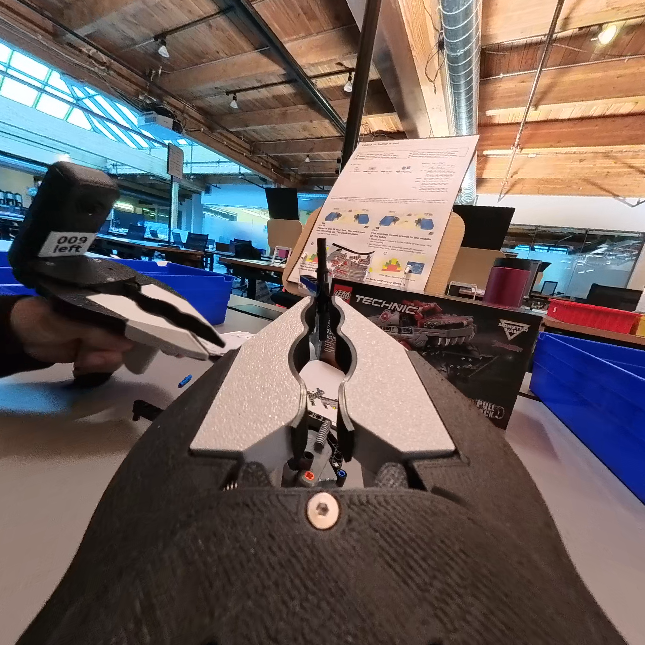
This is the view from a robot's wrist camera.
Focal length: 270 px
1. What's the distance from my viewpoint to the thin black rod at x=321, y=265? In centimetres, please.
14.0 cm
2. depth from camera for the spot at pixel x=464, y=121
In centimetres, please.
313.5 cm
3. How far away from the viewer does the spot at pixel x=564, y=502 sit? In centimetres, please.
22.3 cm
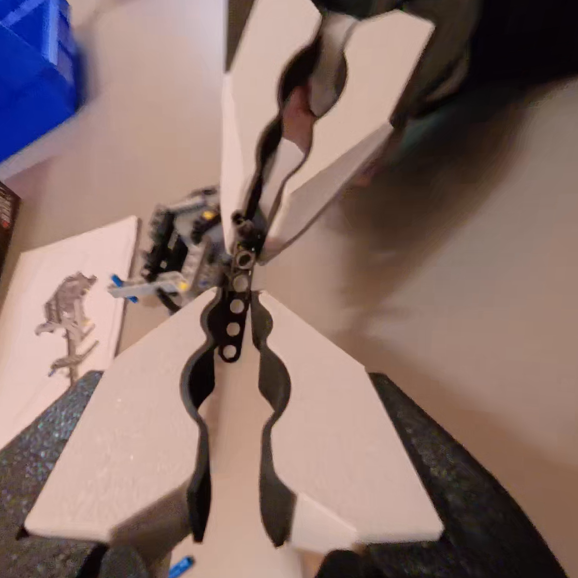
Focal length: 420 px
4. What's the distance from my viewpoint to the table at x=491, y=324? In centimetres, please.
20.4 cm
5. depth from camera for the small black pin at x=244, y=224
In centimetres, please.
14.1 cm
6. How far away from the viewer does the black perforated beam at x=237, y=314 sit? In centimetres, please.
14.0 cm
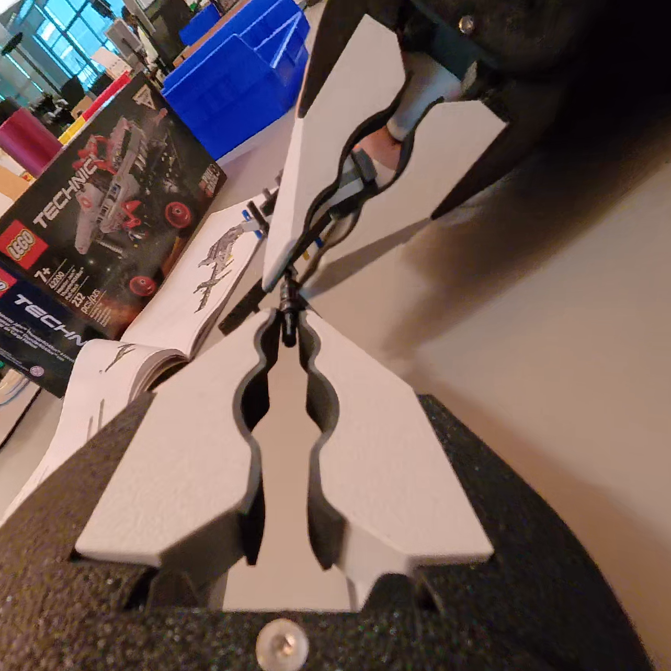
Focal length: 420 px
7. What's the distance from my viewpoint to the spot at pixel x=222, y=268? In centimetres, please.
36.5 cm
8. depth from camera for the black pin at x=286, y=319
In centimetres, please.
14.0 cm
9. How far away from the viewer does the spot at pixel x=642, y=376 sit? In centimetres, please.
14.7 cm
